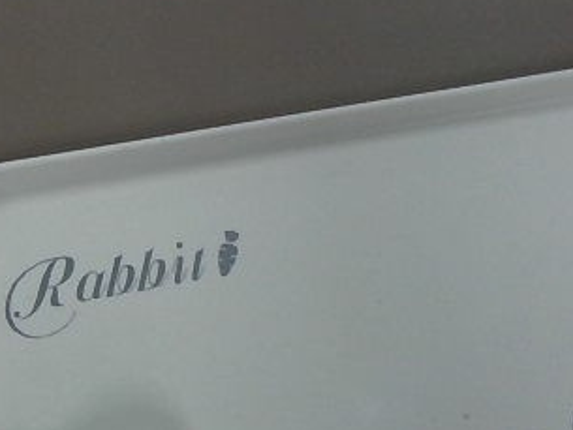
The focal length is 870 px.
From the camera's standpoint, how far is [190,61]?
1.098 ft

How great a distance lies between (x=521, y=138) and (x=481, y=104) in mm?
21

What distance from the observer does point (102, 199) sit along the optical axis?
320mm

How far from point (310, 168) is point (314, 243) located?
0.029 meters

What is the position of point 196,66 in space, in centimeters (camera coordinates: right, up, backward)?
(-3.5, 5.7, -33.5)

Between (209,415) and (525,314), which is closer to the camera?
(209,415)

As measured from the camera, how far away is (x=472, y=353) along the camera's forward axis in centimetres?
33.1

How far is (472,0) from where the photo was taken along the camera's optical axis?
356 millimetres

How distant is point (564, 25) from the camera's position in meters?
0.360

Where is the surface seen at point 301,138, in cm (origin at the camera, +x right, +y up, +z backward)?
(0.6, 2.9, -33.3)

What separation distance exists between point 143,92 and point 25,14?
0.055 meters

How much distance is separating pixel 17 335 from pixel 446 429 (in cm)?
15.9

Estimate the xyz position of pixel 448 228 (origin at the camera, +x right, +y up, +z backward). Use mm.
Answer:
(62, -5, -338)

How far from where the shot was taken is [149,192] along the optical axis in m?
0.323

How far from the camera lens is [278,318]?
0.323 m

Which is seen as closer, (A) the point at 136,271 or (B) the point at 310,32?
(A) the point at 136,271

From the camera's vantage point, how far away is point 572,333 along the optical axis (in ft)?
1.109

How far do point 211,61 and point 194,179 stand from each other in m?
0.048

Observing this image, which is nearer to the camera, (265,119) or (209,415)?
(209,415)

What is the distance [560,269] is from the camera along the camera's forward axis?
1.120 ft

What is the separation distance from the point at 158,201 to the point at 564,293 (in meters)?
0.158
